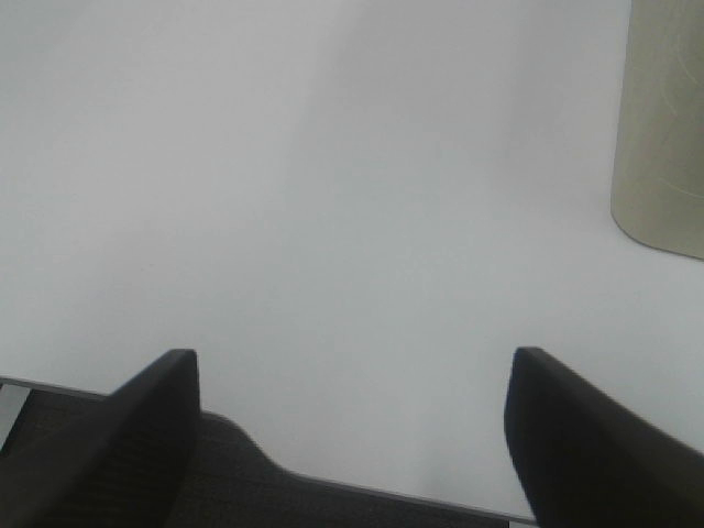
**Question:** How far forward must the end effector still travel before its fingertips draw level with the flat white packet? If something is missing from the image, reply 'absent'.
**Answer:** absent

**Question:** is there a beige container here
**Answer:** Yep.

